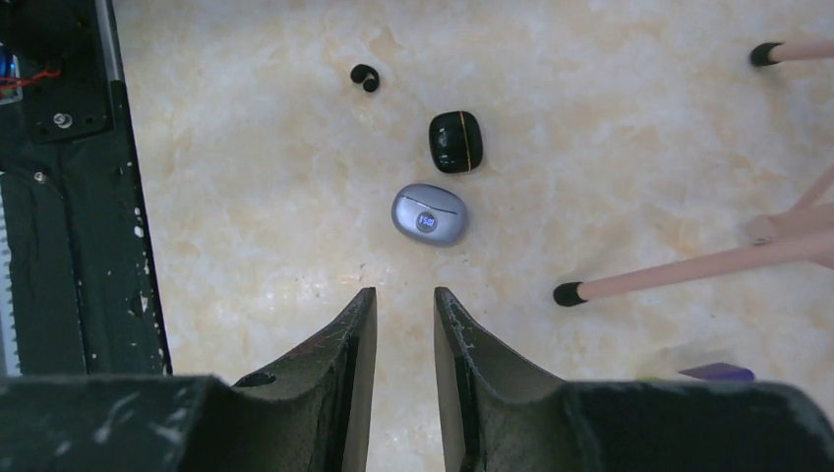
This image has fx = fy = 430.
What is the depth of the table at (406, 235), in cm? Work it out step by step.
Real span: about 51.9 cm
Opposite edges: (151, 235), (741, 235)
Apparent span = 741 - 151 = 590 px
Distance = focal length * real span / apparent span = 430 * 51.9 / 590 = 37.8 cm
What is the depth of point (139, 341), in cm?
35.9
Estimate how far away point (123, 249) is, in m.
0.37
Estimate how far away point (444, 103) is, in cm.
38.6
